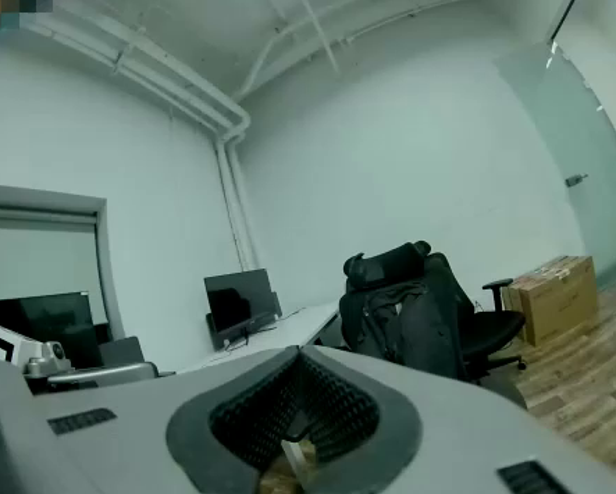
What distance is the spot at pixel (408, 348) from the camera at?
around 0.62 m
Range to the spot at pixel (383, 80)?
around 1.87 m
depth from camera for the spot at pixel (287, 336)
around 1.28 m
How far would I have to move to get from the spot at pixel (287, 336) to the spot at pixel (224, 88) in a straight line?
around 2.86 m
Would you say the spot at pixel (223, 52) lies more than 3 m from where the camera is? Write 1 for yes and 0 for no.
0
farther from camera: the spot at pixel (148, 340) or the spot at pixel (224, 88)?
the spot at pixel (224, 88)
